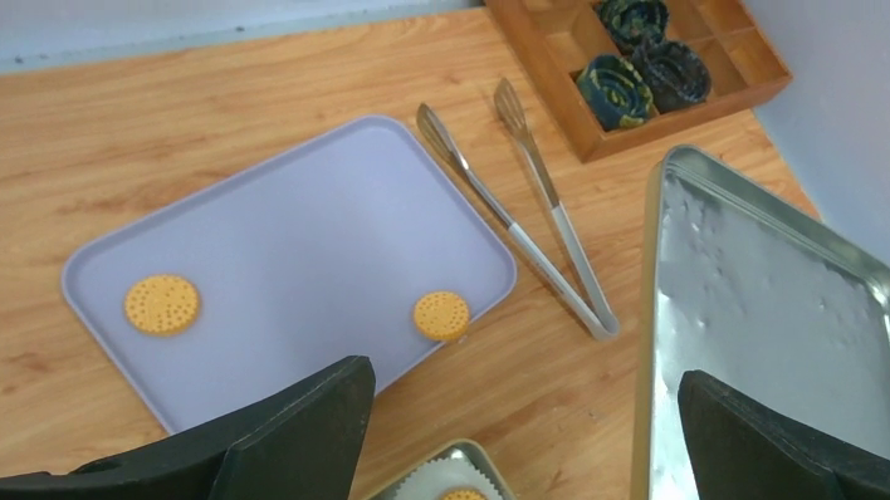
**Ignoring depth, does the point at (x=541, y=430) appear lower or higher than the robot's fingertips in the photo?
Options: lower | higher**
lower

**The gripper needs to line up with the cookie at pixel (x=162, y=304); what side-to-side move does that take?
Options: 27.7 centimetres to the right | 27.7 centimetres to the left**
27.7 centimetres to the left

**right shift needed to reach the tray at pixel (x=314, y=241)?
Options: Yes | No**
No

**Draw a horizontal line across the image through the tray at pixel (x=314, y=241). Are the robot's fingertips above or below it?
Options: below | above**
below

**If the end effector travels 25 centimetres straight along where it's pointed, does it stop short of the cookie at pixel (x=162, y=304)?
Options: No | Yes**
No

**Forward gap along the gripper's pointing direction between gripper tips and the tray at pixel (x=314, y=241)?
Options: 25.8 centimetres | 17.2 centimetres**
25.8 centimetres

